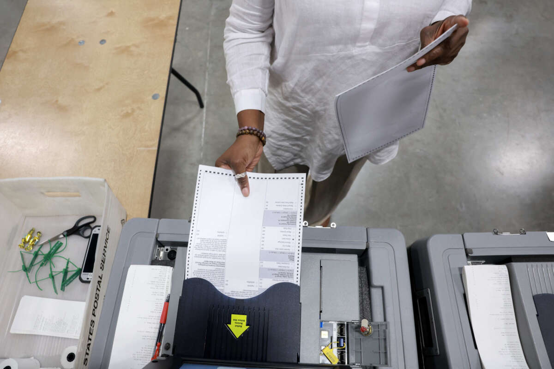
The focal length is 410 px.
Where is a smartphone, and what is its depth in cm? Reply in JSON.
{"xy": [89, 257], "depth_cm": 110.6}
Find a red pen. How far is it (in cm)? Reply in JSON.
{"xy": [161, 328], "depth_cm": 77.6}
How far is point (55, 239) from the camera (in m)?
1.133
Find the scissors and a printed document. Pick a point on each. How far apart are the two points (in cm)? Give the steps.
Scissors: at (76, 228), depth ≈ 114.6 cm
Printed document: at (246, 230), depth ≈ 76.8 cm
Difference in the image plane ≈ 50.4 cm
Depth difference = 114.6 - 76.8 = 37.8 cm
Total distance = sqrt(difference in the image plane^2 + depth difference^2) = sqrt(50.4^2 + 37.8^2) = 63.0 cm
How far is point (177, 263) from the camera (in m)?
0.830
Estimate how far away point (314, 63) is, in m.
0.917
